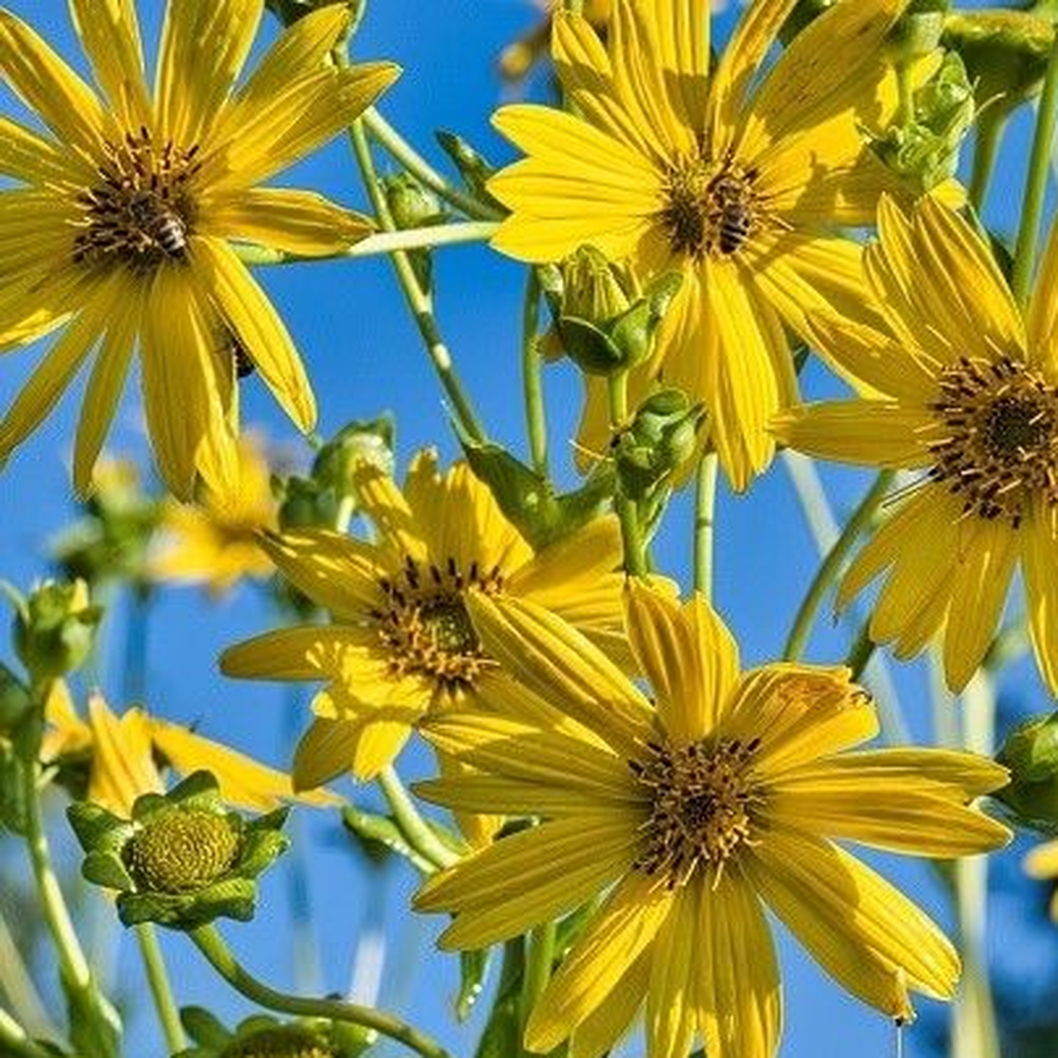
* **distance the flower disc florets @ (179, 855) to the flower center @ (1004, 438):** 0.115 m
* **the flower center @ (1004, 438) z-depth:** 0.510 m
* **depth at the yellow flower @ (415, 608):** 0.538 m
